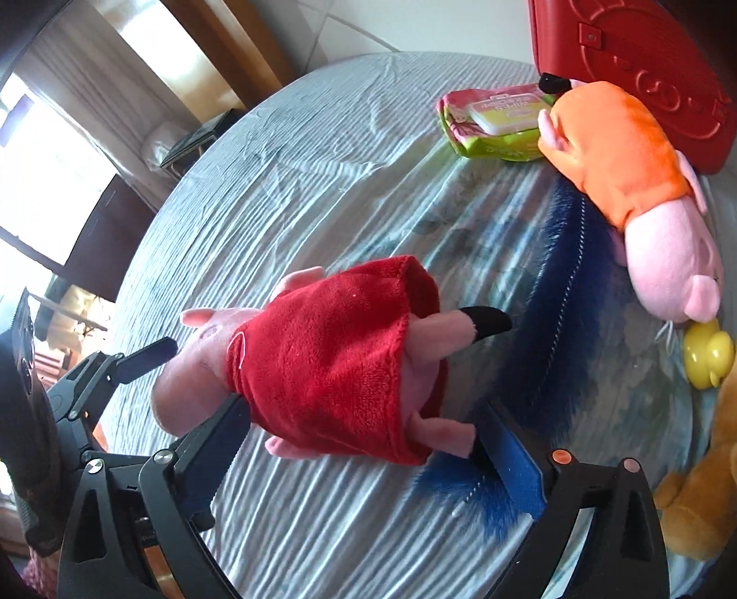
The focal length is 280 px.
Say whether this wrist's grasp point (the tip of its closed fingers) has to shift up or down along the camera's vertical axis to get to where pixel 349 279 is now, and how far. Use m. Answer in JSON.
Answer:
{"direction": "up", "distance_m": 0.052}

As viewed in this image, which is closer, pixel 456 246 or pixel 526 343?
pixel 526 343

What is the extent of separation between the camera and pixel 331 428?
0.347 feet

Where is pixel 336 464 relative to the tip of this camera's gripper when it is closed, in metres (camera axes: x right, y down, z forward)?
(-0.019, 0.066, 0.045)

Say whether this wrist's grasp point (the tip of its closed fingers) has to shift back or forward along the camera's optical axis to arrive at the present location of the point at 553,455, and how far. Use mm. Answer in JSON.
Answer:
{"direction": "back", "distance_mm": 65}

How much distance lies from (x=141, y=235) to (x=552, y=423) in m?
1.53

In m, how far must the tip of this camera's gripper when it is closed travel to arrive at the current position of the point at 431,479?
0.08

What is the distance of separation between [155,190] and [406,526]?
58.08 inches

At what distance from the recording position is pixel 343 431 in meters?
0.10

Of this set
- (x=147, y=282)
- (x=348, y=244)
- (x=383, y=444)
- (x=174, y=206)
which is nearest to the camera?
(x=383, y=444)

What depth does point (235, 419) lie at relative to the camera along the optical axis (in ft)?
0.31

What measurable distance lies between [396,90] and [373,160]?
16.8 cm

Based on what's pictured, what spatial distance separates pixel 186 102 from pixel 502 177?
3.069ft

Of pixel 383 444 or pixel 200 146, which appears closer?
pixel 383 444

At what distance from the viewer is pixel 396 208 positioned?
228 mm

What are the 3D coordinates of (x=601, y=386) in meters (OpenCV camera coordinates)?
(0.156, 0.047, 0.132)

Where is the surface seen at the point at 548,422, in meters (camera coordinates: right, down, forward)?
(0.113, 0.066, 0.137)

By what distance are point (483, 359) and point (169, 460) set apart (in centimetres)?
17.2

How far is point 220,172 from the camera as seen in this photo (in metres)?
0.37

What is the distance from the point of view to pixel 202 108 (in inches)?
22.81

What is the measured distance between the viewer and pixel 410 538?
140 mm

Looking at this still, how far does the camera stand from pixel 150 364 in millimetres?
156

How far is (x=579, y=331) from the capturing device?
0.480 ft

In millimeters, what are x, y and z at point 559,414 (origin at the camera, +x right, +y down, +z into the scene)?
(121, 62, 136)

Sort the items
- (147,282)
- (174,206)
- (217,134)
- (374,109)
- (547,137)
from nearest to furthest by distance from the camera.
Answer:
(547,137), (374,109), (147,282), (174,206), (217,134)

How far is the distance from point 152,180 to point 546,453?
147.6 cm

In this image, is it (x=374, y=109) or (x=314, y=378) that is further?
(x=374, y=109)
